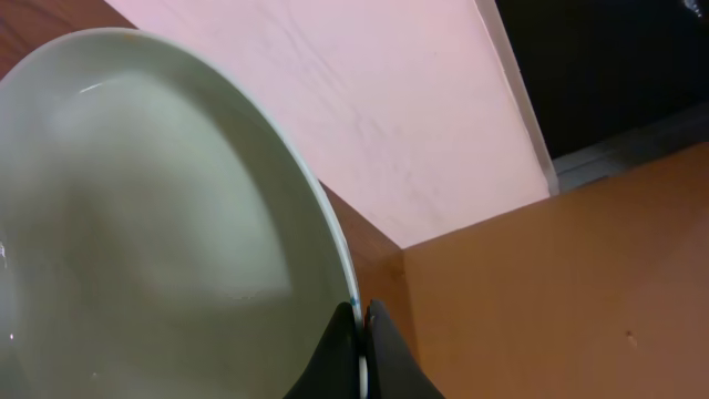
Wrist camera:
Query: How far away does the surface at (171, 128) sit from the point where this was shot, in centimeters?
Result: 9.7 cm
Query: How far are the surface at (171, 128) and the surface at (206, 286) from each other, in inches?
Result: 1.8 in
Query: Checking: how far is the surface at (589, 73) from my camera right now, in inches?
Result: 23.6 in
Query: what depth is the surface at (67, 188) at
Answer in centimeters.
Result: 10.9 cm
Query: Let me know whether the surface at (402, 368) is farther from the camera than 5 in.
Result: no
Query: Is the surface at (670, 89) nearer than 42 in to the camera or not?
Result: yes
